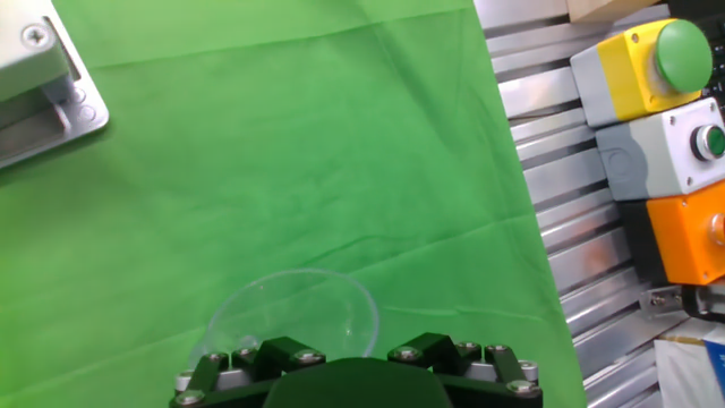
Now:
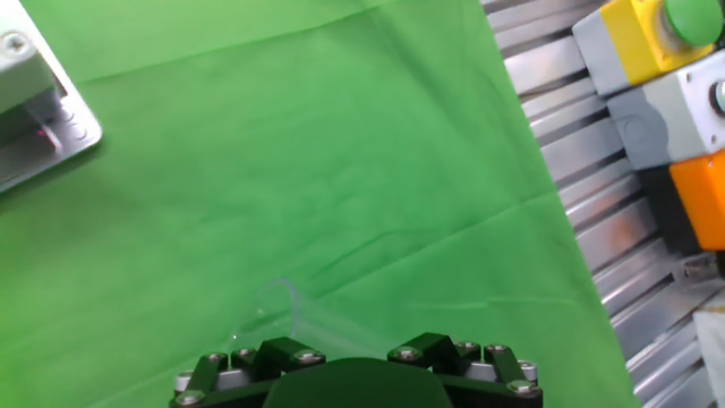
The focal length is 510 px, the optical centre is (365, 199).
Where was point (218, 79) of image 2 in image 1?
[222, 77]
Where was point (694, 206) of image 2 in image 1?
[666, 241]
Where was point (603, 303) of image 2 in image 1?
[567, 322]
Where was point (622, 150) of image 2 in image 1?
[605, 180]
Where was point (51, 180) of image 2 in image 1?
[58, 157]
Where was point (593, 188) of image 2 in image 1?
[570, 214]
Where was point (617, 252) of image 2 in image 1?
[589, 275]
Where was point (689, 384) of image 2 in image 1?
[642, 405]
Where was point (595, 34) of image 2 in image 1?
[590, 68]
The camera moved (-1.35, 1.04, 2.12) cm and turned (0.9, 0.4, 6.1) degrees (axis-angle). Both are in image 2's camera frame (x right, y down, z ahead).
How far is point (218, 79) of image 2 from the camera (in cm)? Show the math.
Same point in image 1: (222, 77)
Lens distortion: small
With the camera's turn undone = (222, 77) rotated by (-0.9, -0.4, -6.1) degrees = (207, 101)
Parallax in y = 101 − 79 = 22 px
Pixels from centre = 101 − 199 = -98 px
Depth = (focal length × move down − pixels from centre × move ahead) ÷ parallax = (510 × 1.04 − (-98) × 2.12) ÷ 22 = (530.4 − (-207.76)) ÷ 22 = 738.16 ÷ 22 = 33.6 cm
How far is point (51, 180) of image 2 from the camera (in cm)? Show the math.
Same point in image 1: (58, 157)
Lens distortion: small
With the camera's turn undone = (58, 157) rotated by (-0.9, -0.4, -6.1) degrees = (51, 198)
Parallax in y = 198 − 180 = 18 px
Pixels from centre = 198 − 199 = -1 px
Depth = (focal length × move down − pixels from centre × move ahead) ÷ parallax = (510 × 1.04 − (-1) × 2.12) ÷ 18 = (530.4 − (-2.12)) ÷ 18 = 532.52 ÷ 18 = 29.6 cm
